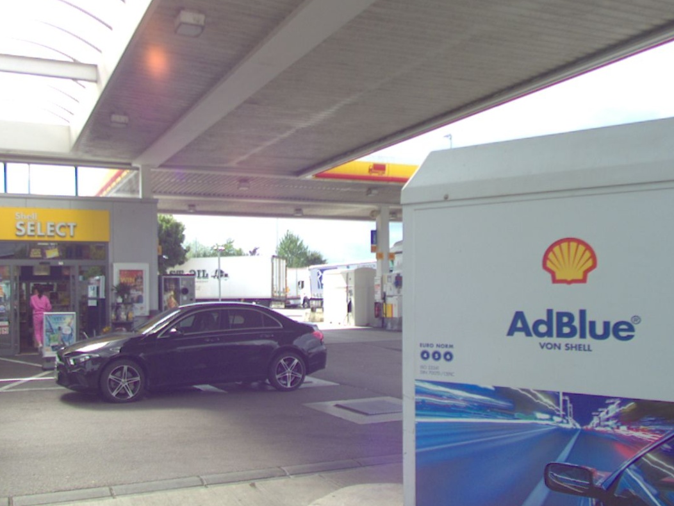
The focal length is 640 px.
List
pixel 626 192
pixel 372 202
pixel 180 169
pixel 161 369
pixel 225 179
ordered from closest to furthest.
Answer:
pixel 626 192 < pixel 161 369 < pixel 180 169 < pixel 225 179 < pixel 372 202

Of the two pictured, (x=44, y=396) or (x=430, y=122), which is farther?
(x=44, y=396)

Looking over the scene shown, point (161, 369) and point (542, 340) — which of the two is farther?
point (161, 369)

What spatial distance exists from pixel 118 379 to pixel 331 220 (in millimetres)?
22604

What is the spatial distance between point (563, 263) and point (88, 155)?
14491 mm

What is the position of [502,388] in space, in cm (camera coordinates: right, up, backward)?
(272, -221, -1111)

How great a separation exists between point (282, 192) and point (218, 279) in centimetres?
2144

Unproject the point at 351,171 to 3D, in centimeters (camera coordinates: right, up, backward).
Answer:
(39, 247, -2051)

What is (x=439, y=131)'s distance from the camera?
12.0 feet

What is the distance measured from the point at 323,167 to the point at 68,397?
10.4 metres

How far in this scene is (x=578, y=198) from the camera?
337cm

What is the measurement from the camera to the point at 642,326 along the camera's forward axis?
3.21 m

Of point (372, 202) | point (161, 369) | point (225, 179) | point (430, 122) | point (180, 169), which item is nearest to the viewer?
point (430, 122)

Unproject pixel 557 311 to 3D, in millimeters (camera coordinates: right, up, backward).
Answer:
(1078, -286, -3366)

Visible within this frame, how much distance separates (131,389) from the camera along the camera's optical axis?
9117mm

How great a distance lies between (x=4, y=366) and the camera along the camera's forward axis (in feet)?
43.2

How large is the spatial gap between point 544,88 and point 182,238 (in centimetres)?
4300

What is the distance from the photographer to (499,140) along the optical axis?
12.0ft

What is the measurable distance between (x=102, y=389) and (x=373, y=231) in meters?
18.8

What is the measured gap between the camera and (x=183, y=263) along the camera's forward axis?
44.6 m

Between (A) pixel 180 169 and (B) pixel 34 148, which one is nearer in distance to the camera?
(B) pixel 34 148

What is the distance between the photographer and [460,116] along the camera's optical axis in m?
3.74

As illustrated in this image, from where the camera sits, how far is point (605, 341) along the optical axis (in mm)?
3275
